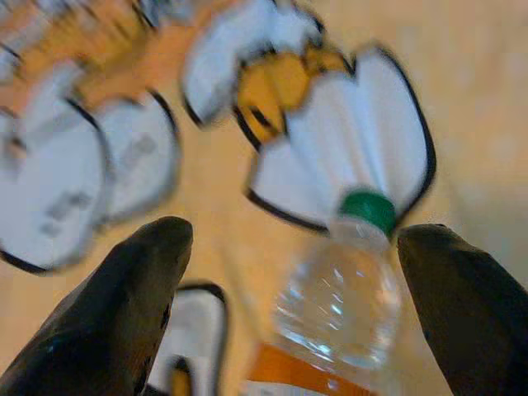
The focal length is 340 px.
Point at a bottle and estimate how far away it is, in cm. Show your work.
Position in the image: (351, 327)
Opposite edges: (318, 367), (381, 194)
Size in the image = sqrt((381 - 318)^2 + (367 - 194)^2) = 184 px
Real size ≈ 9.5 cm
Depth = focal length * real size / size in the image = 340 * 9.5 / 184 = 17.6 cm
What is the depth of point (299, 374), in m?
0.159
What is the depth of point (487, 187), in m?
0.173
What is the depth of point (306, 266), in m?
0.183
